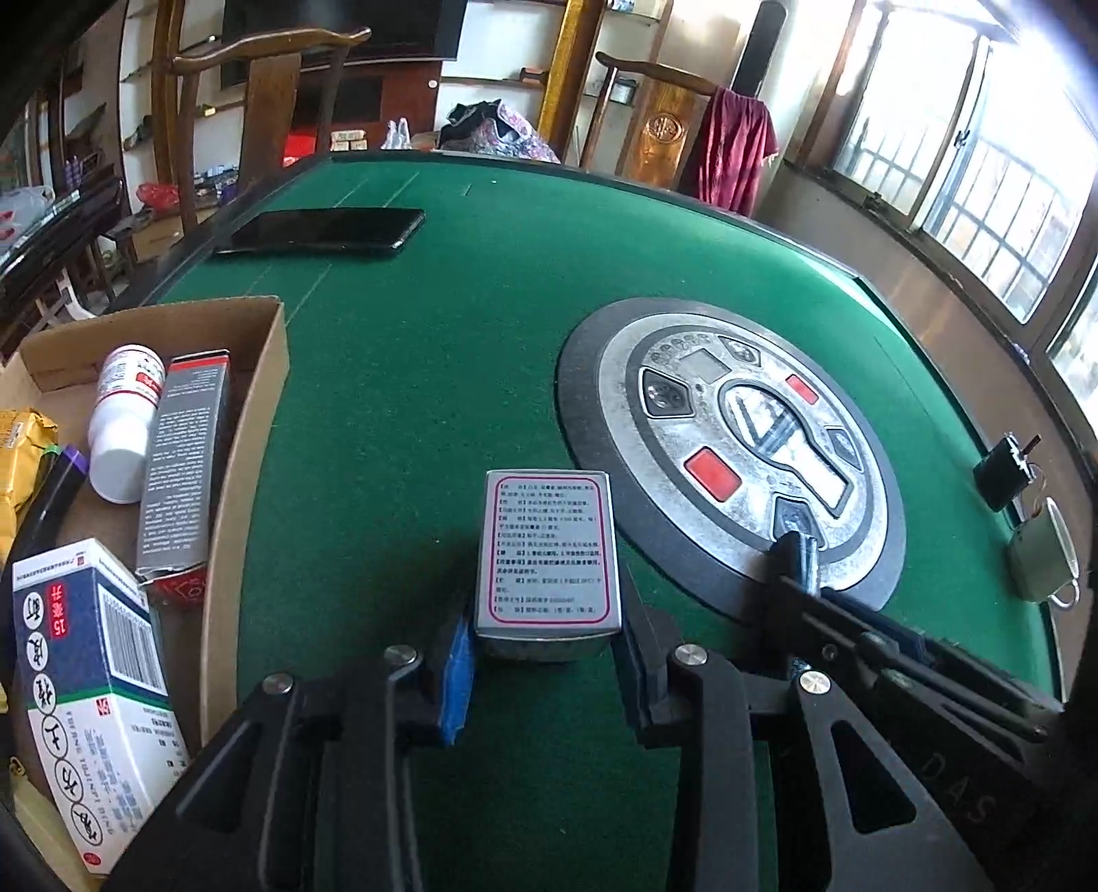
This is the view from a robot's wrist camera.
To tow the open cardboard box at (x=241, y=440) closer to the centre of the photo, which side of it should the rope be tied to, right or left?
Right.

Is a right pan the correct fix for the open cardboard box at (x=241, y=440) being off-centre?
No.

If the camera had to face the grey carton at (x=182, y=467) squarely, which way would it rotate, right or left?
Left.

